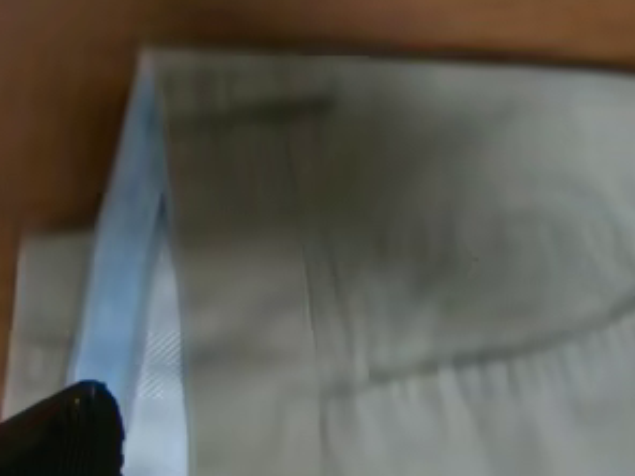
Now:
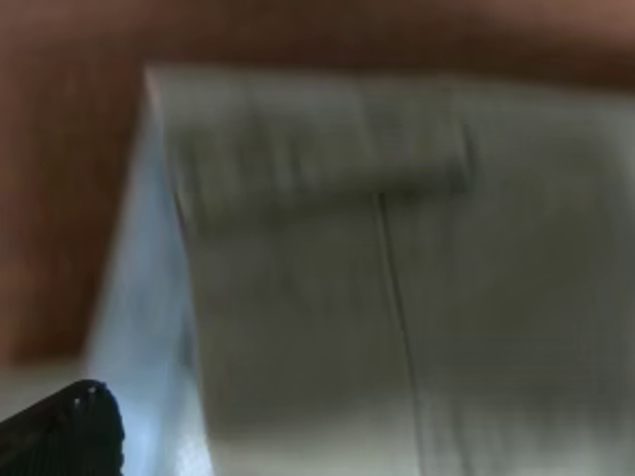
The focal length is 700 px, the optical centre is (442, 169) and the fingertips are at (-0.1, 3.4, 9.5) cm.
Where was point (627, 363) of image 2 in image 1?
[429, 212]
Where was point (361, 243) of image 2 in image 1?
[270, 142]
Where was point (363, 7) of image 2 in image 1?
[274, 19]
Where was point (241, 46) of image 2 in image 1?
[200, 37]
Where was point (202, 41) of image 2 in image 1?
[177, 31]
